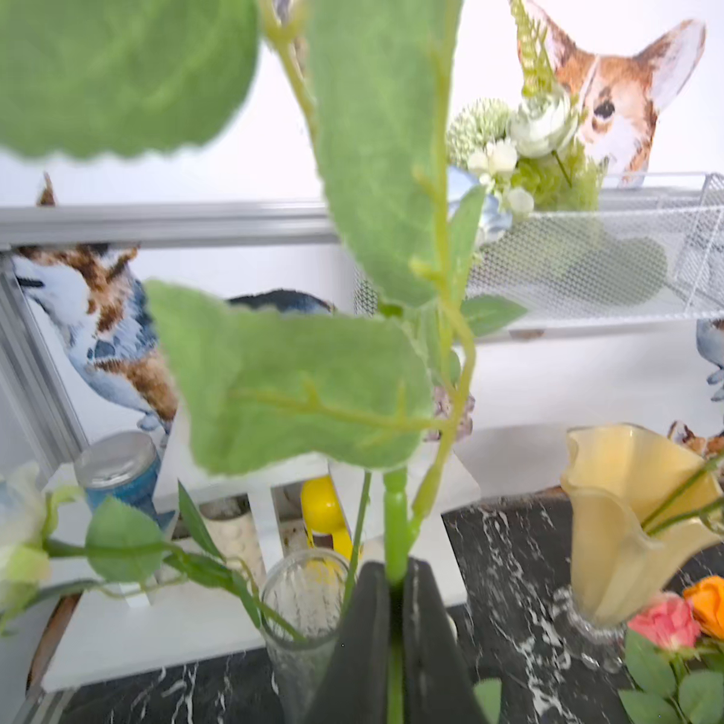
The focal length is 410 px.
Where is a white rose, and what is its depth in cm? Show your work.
Pixel: (542, 127)
Edges: (531, 99), (554, 150)
Apparent size = √((554 − 531)² + (150 − 99)²) = 56 px
Actual size ≈ 4.1 cm
Distance = focal length × actual size / apparent size = 410 × 4.1 / 56 = 30.0 cm
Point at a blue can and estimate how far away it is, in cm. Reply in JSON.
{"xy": [116, 466], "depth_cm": 36.5}
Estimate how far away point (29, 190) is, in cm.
40.8
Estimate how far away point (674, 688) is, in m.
0.413
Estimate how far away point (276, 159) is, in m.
0.425
